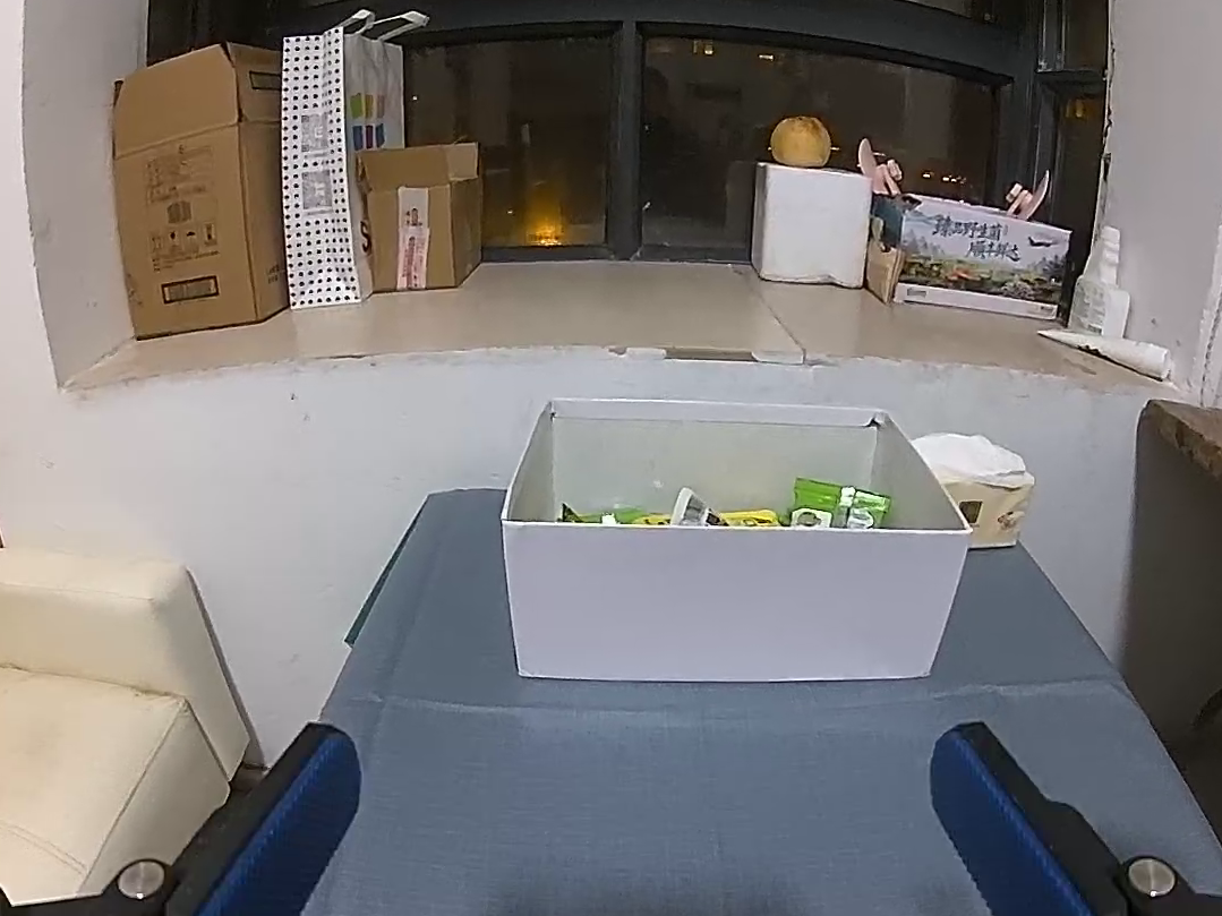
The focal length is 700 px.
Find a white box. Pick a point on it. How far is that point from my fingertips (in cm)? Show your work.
Where the fingertips would meet: at (648, 708), depth ≈ 13.1 cm
White box: at (729, 602), depth ≈ 41.8 cm
Ahead = object depth - fingertip depth = 41.8 - 13.1 = 28.7 cm
Right of the fingertips ≈ 4.9 cm
Down from the fingertips ≈ 1.1 cm
Straight-line distance = √(ahead² + right² + down²) = √(28.7² + 4.9² + 1.1²) = 29.1 cm
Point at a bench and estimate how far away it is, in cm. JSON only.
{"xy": [663, 875], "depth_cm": 32.8}
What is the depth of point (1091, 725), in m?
0.409
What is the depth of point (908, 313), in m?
0.890
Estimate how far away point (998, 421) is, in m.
0.720
